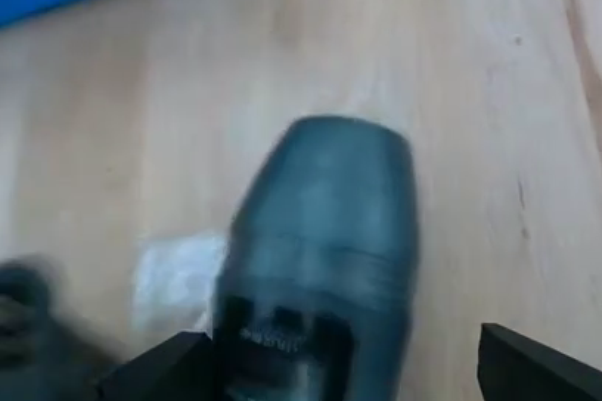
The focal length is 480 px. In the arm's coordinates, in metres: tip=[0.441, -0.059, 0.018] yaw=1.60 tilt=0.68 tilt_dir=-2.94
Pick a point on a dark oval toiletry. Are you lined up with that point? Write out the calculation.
Dark oval toiletry: pixel (319, 269)
Going straight down, the gripper lands at: (343, 340)
Offset right in the image ≈ -0.004 m
Offset up in the image ≈ 0.012 m
Image right, in the arm's axes = (cos(yaw), sin(yaw)) = (cos(1.60), sin(1.60)) = (-0.029, 1.000)
Image up, in the arm's axes = (-sin(yaw), cos(yaw)) = (-1.000, -0.029)
Move = offset right × image right + offset up × image up = -0.004 × (-0.029, 1.000) + 0.012 × (-1.000, -0.029) = (-0.012, -0.004) m
Target = tip + move = (0.441, -0.059) + (-0.012, -0.004) = (0.429, -0.063) m
Distance to move = √((-0.012)² + (-0.004)²) = 0.013 m
Lined up (within 0.02 m)? 0.013 < 0.02, so yes
